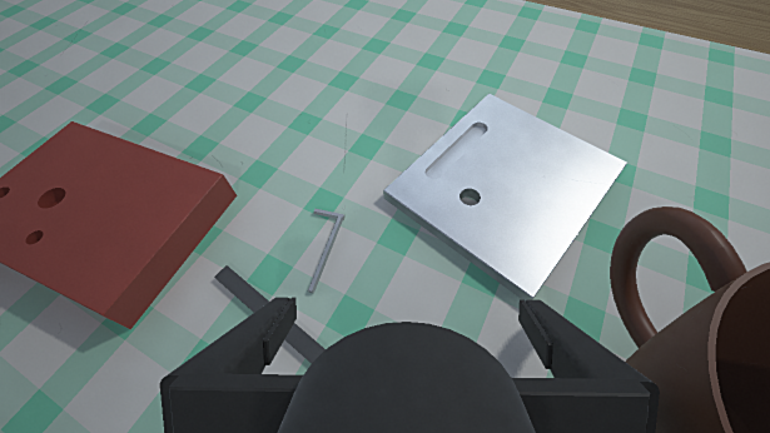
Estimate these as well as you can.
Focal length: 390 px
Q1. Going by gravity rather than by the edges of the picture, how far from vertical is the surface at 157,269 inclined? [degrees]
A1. 0

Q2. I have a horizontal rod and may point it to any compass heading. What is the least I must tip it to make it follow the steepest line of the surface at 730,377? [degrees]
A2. 83

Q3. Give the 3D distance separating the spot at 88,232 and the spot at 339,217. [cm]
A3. 13

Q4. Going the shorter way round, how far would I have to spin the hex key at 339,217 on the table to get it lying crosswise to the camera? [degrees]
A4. 74

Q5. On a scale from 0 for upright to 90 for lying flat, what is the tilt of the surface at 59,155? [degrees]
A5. 90

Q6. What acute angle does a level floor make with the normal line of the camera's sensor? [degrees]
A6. 58

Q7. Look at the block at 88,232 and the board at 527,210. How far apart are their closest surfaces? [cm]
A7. 9

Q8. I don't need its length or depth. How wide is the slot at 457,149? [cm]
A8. 1

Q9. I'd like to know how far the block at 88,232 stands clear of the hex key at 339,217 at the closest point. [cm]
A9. 5

